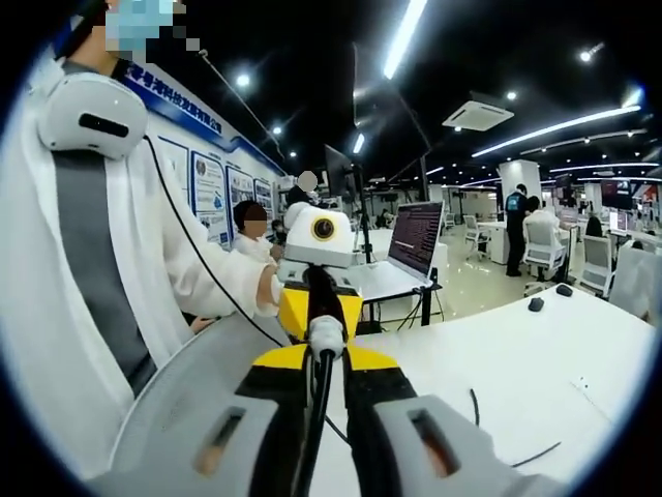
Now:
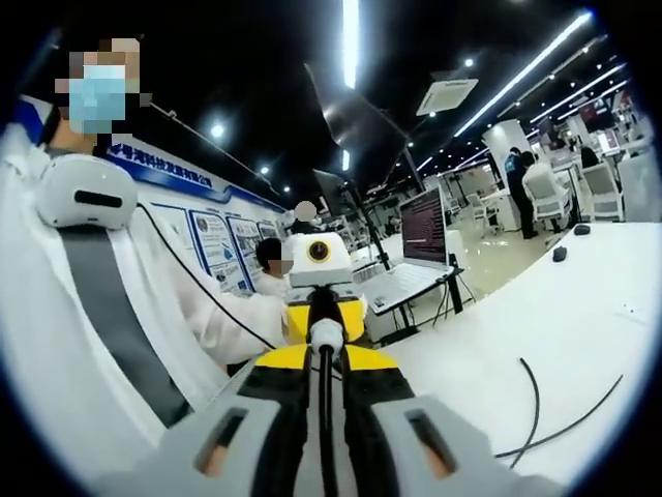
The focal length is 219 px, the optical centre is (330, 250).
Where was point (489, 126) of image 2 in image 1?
[509, 160]
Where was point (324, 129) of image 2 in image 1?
[348, 109]
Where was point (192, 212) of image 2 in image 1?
[195, 154]
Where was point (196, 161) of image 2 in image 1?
[212, 104]
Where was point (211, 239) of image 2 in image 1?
[206, 184]
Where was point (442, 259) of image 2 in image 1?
[424, 270]
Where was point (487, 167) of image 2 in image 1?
[493, 195]
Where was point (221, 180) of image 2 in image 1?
[232, 129]
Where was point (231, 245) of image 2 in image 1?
[223, 195]
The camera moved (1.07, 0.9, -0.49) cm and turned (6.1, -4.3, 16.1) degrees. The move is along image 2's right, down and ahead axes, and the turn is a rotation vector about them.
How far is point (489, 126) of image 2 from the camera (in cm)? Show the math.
Match in image 1: (509, 160)
Lens distortion: too large to triangulate
Estimated depth: about 404.9 cm
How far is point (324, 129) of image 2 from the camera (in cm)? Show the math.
Match in image 1: (348, 109)
Lens distortion: too large to triangulate
Estimated depth: about 304.8 cm
